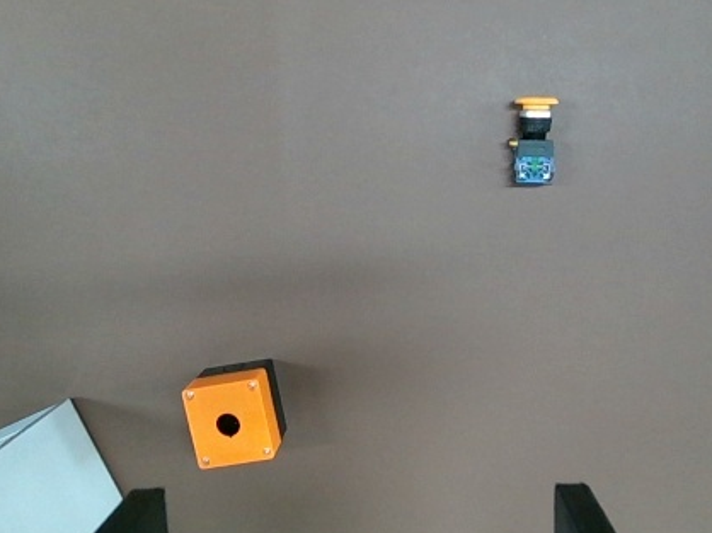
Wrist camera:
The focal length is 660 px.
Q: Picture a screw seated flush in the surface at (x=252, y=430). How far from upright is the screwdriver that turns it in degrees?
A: 1
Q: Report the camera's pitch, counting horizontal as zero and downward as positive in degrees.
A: 79
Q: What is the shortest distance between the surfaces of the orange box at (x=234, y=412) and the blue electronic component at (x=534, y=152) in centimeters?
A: 28.5
